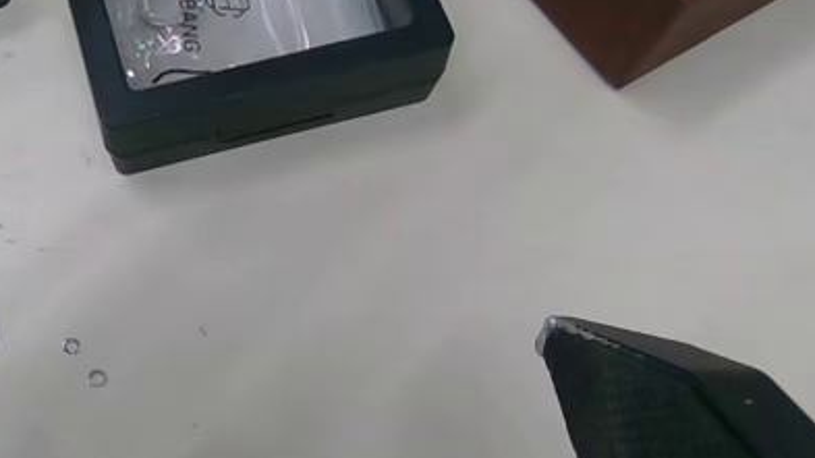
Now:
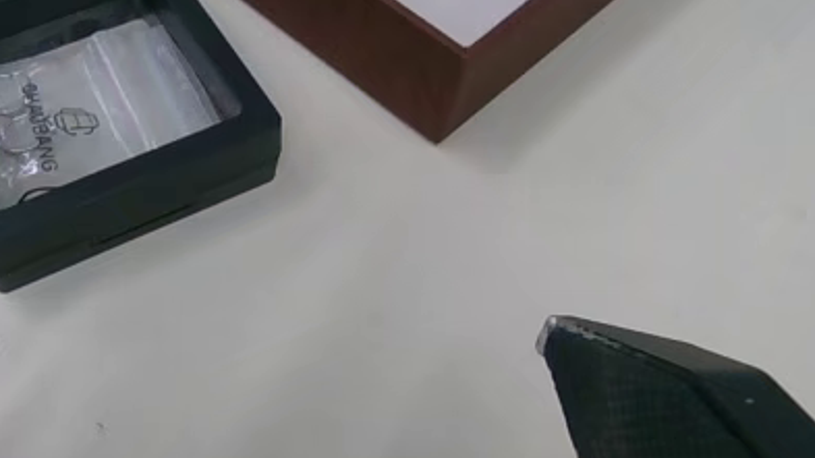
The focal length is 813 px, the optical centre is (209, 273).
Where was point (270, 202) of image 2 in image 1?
[421, 122]
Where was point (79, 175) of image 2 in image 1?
[222, 64]
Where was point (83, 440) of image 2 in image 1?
[186, 346]
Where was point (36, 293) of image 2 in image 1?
[158, 180]
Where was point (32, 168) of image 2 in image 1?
[173, 46]
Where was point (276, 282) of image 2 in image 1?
[413, 216]
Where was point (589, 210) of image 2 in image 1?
[779, 197]
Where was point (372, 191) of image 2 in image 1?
[535, 133]
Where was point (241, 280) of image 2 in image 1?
[375, 207]
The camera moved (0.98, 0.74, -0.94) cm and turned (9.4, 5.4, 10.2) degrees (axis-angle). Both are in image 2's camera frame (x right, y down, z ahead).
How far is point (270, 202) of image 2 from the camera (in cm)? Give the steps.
Match in image 1: (421, 122)
Lens distortion: small
Without the rotation = (421, 122) rotated by (-9.4, -5.4, -10.2) degrees = (321, 231)
Shift in x = 321 - 270 = 51 px
Pixels from centre = 321 - 209 = 112 px
Depth = (focal length × move right - pixels from centre × move ahead) / shift = (813 × 0.98 - 112 × (-0.94)) / 51 = (796.74 - (-105.28)) / 51 = 902.02 / 51 = 17.7 cm
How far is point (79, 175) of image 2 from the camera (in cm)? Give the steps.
Match in image 1: (222, 64)
Lens distortion: small
Without the rotation = (222, 64) rotated by (-9.4, -5.4, -10.2) degrees = (121, 208)
Shift in x = 121 - 79 = 42 px
Pixels from centre = 121 - 209 = -88 px
Depth = (focal length × move right - pixels from centre × move ahead) / shift = (813 × 0.98 - (-88) × (-0.94)) / 42 = (796.74 - 82.72) / 42 = 714.02 / 42 = 17.0 cm
